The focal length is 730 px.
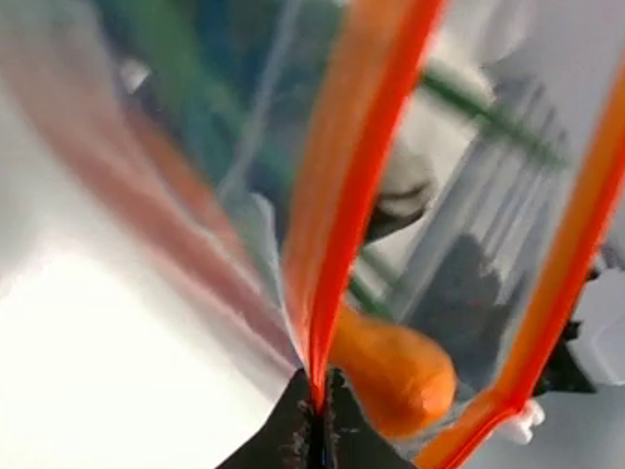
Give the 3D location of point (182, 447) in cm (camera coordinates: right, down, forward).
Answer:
(-7.8, 12.7, 42.8)

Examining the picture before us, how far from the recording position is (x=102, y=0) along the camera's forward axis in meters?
0.401

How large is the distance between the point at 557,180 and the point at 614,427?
0.991ft

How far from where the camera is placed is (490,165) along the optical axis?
0.661 m

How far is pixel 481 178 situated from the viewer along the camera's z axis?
65.0cm

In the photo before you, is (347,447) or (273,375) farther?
(273,375)

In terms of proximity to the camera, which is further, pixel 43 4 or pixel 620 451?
pixel 620 451

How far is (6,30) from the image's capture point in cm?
38.3

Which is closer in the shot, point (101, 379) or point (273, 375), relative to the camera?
point (101, 379)

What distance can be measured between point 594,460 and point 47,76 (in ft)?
2.228

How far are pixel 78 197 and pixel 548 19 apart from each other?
493 mm

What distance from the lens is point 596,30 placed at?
0.681 meters

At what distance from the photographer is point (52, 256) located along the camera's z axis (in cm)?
38.7

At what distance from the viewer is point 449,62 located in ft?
2.195

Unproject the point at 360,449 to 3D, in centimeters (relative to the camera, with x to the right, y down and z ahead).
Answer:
(0.6, 2.9, 9.7)

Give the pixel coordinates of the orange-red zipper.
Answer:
(375, 86)

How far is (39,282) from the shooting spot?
0.380m

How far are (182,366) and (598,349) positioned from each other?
25.9cm
